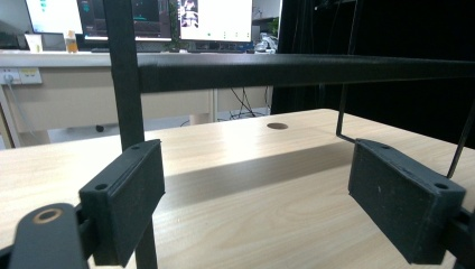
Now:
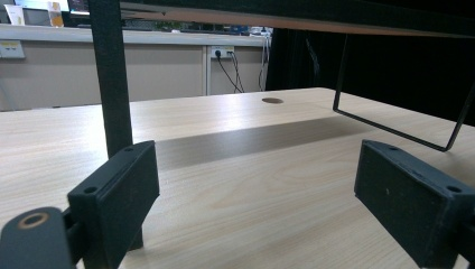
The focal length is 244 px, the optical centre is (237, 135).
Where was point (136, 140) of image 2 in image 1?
hidden
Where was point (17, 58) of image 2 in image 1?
[35, 84]
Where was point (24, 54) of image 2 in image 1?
[41, 80]
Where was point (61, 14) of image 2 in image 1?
[75, 40]
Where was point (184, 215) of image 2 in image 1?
[194, 256]
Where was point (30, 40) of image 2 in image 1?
[48, 67]
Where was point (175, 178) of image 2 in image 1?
[185, 217]
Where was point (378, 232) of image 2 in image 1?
out of view
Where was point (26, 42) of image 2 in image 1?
[44, 68]
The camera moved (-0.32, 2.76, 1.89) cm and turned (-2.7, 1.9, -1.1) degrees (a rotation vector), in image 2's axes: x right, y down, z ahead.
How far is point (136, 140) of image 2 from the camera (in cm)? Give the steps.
Match in image 1: hidden, so can't triangulate
Depth by eye ≈ 28.2 cm
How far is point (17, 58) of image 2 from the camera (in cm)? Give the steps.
Match in image 1: (35, 84)
Lens distortion: small
With the camera's turn undone = (35, 84) rotated by (2.7, -1.9, 1.1) degrees = (20, 66)
Parallax in y = 66 - 58 = 8 px, too small to triangulate
Depth by eye ≈ 106.2 cm
